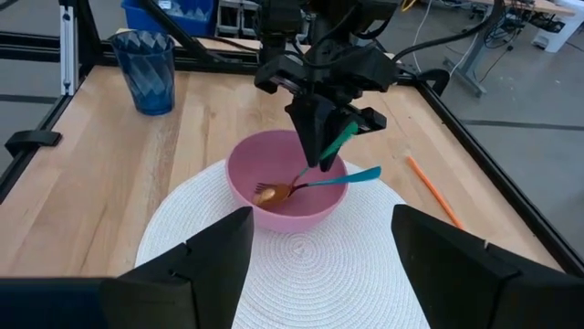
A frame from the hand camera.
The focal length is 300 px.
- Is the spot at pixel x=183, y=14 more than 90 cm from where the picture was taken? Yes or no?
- Yes.
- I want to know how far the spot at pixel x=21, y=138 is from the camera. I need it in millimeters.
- 411 mm.
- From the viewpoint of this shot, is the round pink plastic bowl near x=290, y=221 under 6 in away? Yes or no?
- No.
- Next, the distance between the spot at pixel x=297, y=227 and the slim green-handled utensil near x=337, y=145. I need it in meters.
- 0.103 m.
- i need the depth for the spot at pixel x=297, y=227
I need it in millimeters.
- 332 mm.
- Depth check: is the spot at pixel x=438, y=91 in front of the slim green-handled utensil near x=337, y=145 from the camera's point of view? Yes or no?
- No.
